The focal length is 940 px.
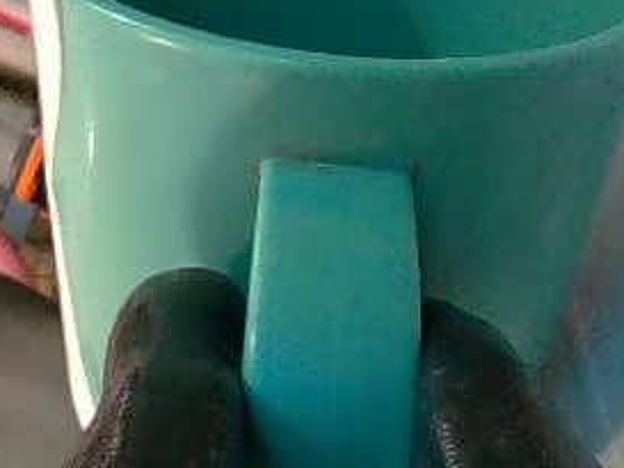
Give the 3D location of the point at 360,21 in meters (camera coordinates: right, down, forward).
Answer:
(0.009, -0.040, 0.178)

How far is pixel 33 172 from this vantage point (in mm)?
538

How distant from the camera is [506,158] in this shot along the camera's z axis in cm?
9.9

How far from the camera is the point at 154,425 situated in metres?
0.07

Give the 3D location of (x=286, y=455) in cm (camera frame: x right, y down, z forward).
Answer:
(-0.2, 1.8, 7.6)

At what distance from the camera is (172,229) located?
0.346 feet

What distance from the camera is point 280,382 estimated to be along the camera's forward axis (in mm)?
77

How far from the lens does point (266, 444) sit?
7.6cm

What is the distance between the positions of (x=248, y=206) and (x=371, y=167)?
14 millimetres

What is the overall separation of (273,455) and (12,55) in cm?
57.0

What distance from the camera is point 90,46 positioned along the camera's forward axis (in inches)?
3.95

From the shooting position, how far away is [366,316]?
80 millimetres

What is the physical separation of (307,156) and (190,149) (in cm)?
1.3

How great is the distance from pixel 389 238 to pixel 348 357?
0.51 inches

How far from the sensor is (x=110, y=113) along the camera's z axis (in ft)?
0.34

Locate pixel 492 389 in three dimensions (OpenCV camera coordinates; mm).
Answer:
(14, 12, 73)
